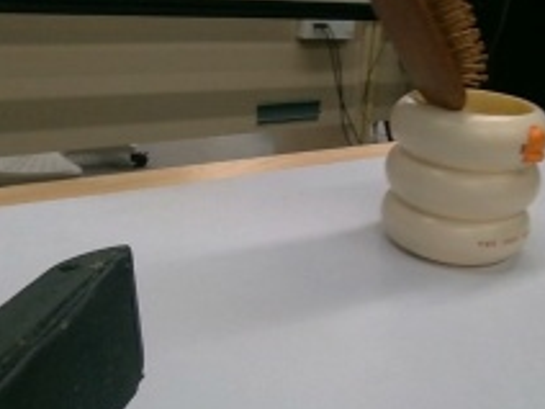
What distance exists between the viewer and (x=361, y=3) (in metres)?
1.30

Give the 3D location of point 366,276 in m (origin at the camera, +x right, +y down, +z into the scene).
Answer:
(0.059, 0.045, 0.342)

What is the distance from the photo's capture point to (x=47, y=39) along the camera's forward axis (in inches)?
53.48

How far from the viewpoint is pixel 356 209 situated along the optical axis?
1.442ft

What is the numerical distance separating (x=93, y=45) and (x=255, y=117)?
18.58 inches

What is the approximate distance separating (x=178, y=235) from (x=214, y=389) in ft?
0.52

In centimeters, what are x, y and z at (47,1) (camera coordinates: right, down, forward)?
(-38.8, -35.3, 104.0)

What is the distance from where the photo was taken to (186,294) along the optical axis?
1.039 feet

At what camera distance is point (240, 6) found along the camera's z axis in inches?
46.56

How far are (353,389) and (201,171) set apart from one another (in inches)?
13.91

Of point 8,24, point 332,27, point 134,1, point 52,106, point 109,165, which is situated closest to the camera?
point 134,1

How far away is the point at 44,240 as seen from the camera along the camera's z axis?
0.37 metres

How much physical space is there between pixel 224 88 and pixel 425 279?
1317 millimetres

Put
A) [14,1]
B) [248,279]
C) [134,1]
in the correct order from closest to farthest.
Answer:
[248,279] < [14,1] < [134,1]

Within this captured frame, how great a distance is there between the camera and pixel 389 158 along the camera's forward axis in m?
0.37

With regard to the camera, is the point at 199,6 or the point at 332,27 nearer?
the point at 199,6

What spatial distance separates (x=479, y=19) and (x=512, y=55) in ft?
0.46

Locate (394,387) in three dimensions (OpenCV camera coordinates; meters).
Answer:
(0.056, 0.084, 0.247)

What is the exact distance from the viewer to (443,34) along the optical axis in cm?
29.9

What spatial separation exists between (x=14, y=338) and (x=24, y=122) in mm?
1469

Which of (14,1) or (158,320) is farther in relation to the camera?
(14,1)

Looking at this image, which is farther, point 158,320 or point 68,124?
point 68,124

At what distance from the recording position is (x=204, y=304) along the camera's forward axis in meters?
0.31
